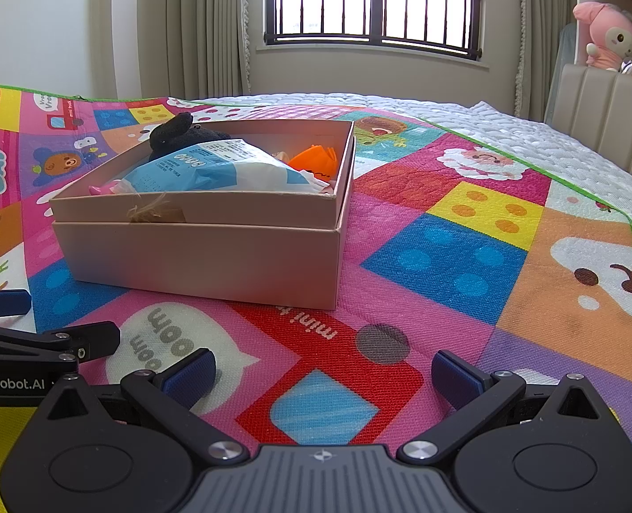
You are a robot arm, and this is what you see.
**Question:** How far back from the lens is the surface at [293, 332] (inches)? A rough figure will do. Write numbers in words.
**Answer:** Seven inches

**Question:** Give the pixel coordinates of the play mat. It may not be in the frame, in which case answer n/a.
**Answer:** [473, 250]

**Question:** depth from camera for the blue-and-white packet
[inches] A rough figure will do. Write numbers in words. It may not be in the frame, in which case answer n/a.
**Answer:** Seven inches

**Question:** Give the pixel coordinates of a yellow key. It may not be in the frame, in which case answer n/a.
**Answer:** n/a

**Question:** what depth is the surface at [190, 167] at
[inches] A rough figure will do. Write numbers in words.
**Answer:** Seven inches

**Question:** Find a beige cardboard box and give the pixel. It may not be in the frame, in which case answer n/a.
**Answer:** [212, 259]

